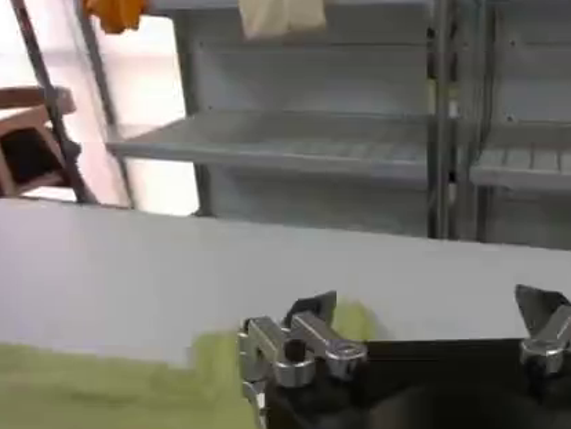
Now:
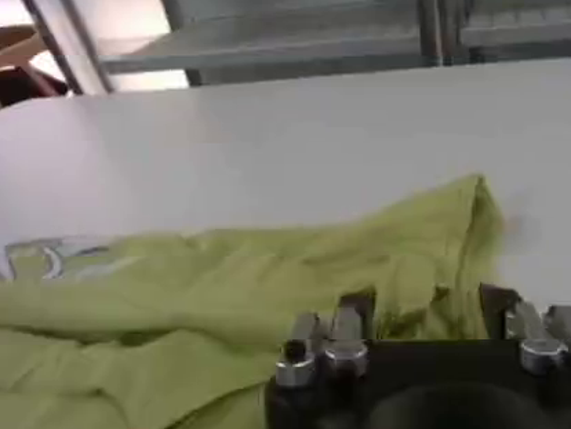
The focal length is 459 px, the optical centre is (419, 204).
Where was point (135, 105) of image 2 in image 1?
[98, 230]
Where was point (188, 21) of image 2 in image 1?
[205, 107]
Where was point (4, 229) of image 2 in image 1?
out of view
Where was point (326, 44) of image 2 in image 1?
[332, 160]
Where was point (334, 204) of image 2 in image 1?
out of view
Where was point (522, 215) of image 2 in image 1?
out of view
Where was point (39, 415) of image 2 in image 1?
out of view
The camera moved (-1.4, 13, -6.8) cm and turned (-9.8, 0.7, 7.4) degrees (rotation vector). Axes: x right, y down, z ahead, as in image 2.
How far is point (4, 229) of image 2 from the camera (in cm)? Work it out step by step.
Same point in image 1: out of view, so can't triangulate
Depth ~ 39.9 cm
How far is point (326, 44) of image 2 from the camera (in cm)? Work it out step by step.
Same point in image 1: (332, 160)
Lens distortion: small
Without the rotation = (332, 160) rotated by (9.8, -0.7, -7.4) degrees = (313, 91)
Shift in y = 91 - 44 = 47 px
Pixels from centre = 91 - 204 = -113 px
Depth = (focal length * move down - pixels from centre * move ahead) / shift = (459 * 13 - (-113) * (-6.8)) / 47 = (5967 - 768.4) / 47 = 5198.6 / 47 = 110.6 cm
